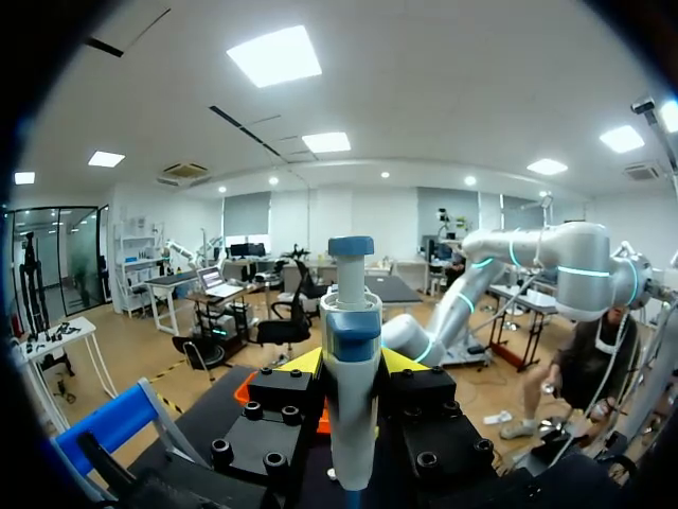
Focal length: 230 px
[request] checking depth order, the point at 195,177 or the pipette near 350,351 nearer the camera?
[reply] pipette near 350,351
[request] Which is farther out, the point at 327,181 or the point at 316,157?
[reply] point at 327,181
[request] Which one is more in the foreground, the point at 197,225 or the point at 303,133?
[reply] point at 303,133
